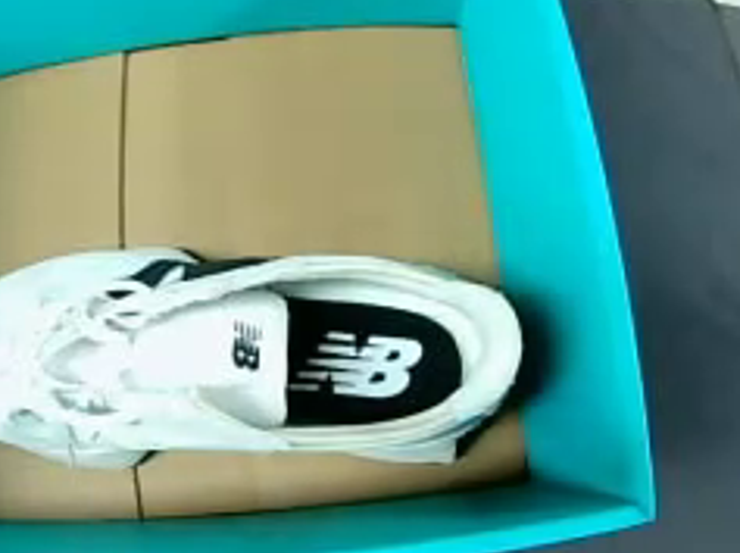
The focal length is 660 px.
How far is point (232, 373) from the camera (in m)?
0.252
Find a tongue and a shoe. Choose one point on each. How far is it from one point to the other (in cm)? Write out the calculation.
Tongue: pixel (223, 348), depth: about 25.5 cm
Shoe: pixel (88, 360), depth: about 25.5 cm
Gap in the image plane: about 6.0 cm
Depth gap = 25.5 - 25.5 = 0.0 cm
Straight-line distance = sqrt(gap in the image plane^2 + depth gap^2) = sqrt(6.0^2 + 0.0^2) = 6.0 cm
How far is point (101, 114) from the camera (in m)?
0.352
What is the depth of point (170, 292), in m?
0.254
